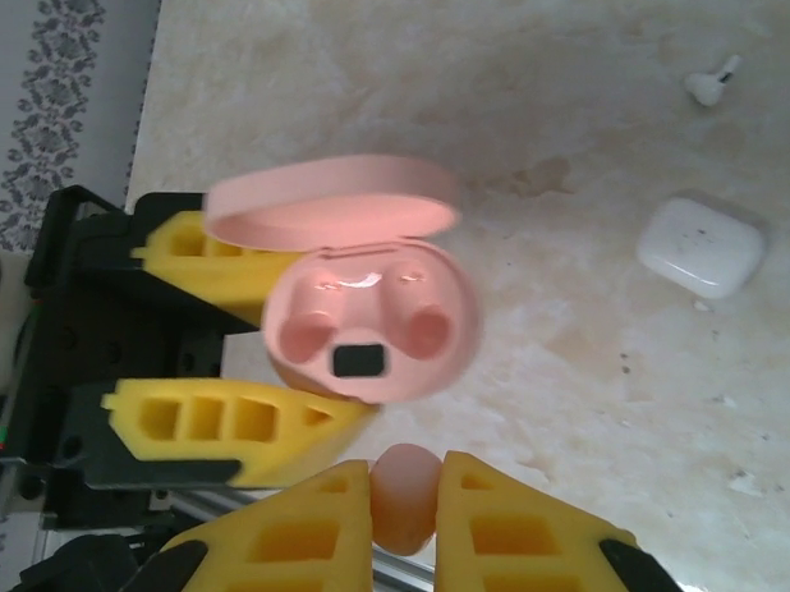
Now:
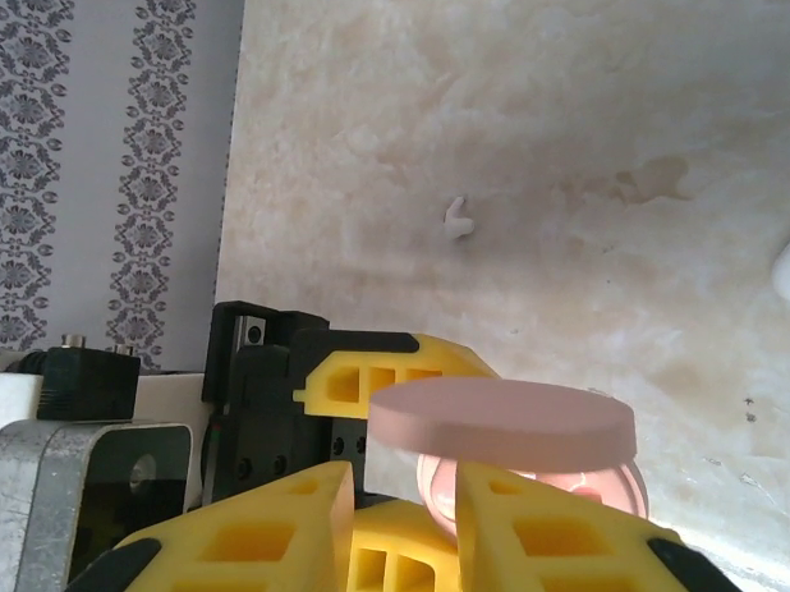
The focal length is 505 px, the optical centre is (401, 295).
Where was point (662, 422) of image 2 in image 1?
[556, 382]
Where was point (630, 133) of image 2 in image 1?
[524, 139]
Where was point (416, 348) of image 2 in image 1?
moved
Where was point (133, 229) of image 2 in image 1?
[15, 229]
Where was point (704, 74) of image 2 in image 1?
[581, 94]
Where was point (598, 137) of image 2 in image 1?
[498, 142]
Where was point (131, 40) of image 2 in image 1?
[29, 33]
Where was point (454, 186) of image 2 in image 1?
hidden
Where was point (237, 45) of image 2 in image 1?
[147, 57]
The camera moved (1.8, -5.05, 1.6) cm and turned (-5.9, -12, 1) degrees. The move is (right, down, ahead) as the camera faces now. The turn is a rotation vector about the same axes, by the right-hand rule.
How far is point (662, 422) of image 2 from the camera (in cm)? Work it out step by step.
In image 1: (556, 382)
Lens distortion: small
Without the rotation = (556, 382) rotated by (5.9, 12, -1) degrees = (680, 331)
Disparity in y = 331 - 422 = -91 px
Pixels from centre = 331 - 295 = 36 px
Depth = (focal length · move down - pixels from centre · move ahead) / disparity = (505 · (-5.05) - 36 · 1.6) / (-91) = (-2550.25 - 57.6) / (-91) = -2607.85 / (-91) = 28.7 cm
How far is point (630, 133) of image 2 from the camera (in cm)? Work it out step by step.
In image 1: (524, 139)
Lens distortion: small
Without the rotation = (524, 139) rotated by (5.9, 12, -1) degrees = (648, 61)
Disparity in y = 61 - 133 = -72 px
Pixels from centre = 61 - 295 = -234 px
Depth = (focal length · move down - pixels from centre · move ahead) / disparity = (505 · (-5.05) - (-234) · 1.6) / (-72) = (-2550.25 - (-374.4)) / (-72) = -2175.85 / (-72) = 30.2 cm
